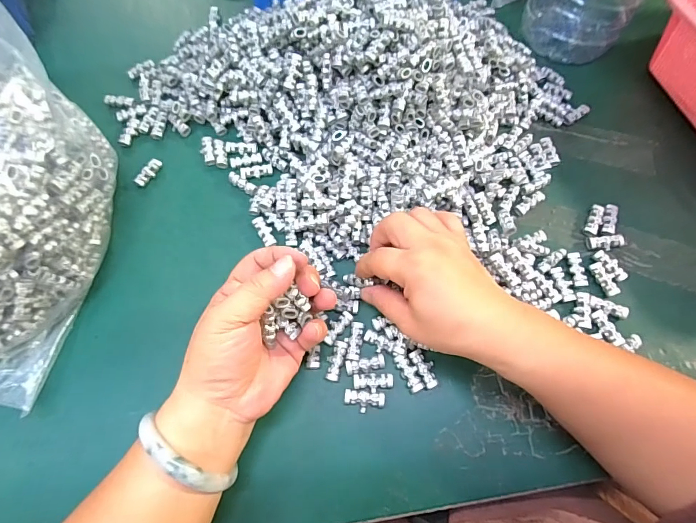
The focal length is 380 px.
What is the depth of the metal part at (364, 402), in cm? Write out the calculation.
Edges: (343, 400), (385, 402)
Real size ≈ 3.1 cm
Size in pixels = √((385 - 343)² + (402 - 400)²) = 42 px
Depth = focal length · real size / size in pixels = 380 · 3.1 / 42 = 28.0 cm
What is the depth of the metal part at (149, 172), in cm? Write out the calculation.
Edges: (160, 160), (136, 185)
Real size ≈ 3.3 cm
Size in pixels = √((160 - 136)² + (185 - 160)²) = 35 px
Depth = focal length · real size / size in pixels = 380 · 3.3 / 35 = 35.8 cm
